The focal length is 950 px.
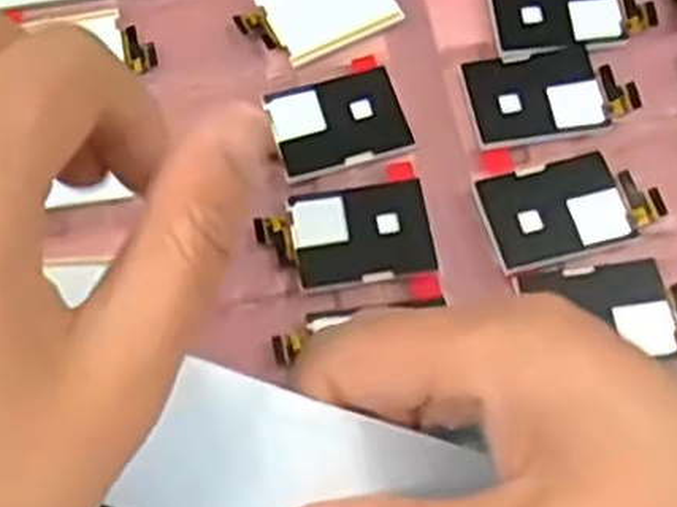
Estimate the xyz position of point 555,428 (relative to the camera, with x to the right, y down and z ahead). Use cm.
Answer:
(4.2, 3.4, 18.7)

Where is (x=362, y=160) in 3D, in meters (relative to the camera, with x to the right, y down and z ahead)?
(0.008, -0.033, 0.336)

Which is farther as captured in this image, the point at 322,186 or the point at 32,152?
the point at 322,186

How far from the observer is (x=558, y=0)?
36.2 cm

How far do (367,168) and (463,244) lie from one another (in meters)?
0.044

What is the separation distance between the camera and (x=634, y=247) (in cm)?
32.4

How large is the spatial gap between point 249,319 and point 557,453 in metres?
0.151

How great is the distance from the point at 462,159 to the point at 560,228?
44 mm

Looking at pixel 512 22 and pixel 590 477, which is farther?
pixel 512 22

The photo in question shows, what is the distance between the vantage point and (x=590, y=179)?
0.334 m

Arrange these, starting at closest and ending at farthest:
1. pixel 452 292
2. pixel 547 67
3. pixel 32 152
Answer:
pixel 32 152, pixel 452 292, pixel 547 67

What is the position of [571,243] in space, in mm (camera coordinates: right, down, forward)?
(77, -3, 323)

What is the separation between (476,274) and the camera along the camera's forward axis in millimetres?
318

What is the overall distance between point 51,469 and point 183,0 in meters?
0.258

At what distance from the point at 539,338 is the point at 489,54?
0.191m

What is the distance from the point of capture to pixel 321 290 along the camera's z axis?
0.317 m

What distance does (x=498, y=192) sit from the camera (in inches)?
13.02

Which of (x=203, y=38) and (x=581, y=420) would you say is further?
(x=203, y=38)

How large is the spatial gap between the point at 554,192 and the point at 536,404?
15.4 centimetres

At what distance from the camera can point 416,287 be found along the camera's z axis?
31.8 centimetres

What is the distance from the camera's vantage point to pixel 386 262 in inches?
12.57

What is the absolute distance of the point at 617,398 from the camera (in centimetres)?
18.7

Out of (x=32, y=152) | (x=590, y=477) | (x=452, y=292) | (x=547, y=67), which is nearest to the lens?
(x=32, y=152)
